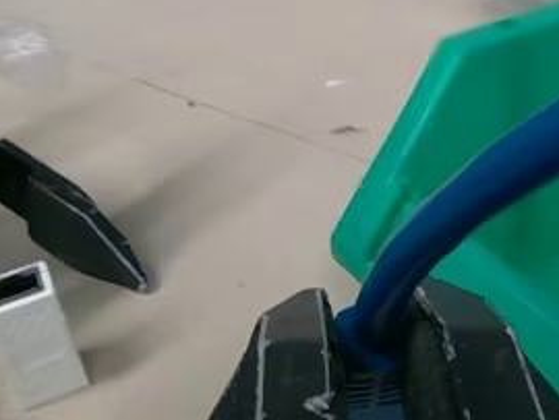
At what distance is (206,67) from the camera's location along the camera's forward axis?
41.6cm

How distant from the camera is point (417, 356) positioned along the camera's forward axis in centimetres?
8.2

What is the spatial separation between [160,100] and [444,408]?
13.21 inches

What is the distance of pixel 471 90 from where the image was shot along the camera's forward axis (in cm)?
19.9

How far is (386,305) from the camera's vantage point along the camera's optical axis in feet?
0.267

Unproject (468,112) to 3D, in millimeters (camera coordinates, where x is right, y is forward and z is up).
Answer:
(47, 201, 24)

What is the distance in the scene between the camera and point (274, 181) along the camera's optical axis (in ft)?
0.999

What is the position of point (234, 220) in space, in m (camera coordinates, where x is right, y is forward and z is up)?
(-0.015, 0.282, -0.004)

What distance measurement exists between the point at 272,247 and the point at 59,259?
0.072 meters

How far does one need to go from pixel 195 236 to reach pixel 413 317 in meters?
0.195

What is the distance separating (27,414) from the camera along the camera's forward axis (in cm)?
21.5

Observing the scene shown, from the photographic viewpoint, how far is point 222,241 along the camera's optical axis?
0.272 metres

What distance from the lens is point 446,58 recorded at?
0.197m

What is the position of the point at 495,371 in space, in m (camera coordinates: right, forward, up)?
(0.019, 0.072, -0.014)

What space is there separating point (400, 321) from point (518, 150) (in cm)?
2.6

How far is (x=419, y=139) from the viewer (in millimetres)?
197
